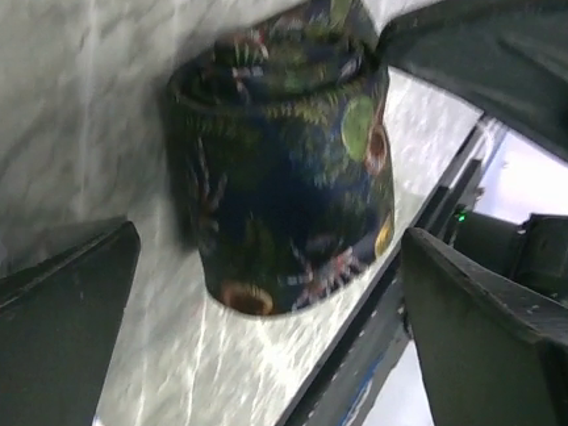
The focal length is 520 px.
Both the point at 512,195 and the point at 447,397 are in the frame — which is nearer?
the point at 447,397

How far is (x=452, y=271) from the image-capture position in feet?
0.355

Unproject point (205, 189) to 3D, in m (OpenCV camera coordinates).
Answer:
(-0.022, -0.007, 0.144)

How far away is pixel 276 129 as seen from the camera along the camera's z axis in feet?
0.430

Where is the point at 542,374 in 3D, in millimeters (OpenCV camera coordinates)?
(34, 21, 69)

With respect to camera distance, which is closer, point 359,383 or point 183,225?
point 183,225

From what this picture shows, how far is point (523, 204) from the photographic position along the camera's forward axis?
2.578 ft

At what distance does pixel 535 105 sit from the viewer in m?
0.162

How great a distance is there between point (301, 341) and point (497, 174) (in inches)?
23.36

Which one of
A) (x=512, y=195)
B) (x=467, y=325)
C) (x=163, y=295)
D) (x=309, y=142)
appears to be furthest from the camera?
(x=512, y=195)

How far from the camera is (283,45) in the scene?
152 millimetres

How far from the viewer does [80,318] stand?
11.6 cm

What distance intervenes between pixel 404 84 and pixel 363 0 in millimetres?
90

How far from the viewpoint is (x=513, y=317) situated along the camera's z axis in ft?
0.277

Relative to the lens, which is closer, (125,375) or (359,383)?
(125,375)

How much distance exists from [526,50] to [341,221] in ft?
0.244

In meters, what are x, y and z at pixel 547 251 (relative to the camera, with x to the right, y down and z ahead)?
(0.225, 0.033, 0.440)

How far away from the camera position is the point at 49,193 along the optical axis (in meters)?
0.127

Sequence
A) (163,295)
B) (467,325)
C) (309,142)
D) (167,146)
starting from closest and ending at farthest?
1. (467,325)
2. (309,142)
3. (167,146)
4. (163,295)

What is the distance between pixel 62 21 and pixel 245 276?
8.2 cm

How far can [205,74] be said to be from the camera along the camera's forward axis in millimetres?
142

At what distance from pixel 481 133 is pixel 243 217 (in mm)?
486

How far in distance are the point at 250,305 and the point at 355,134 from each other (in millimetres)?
59
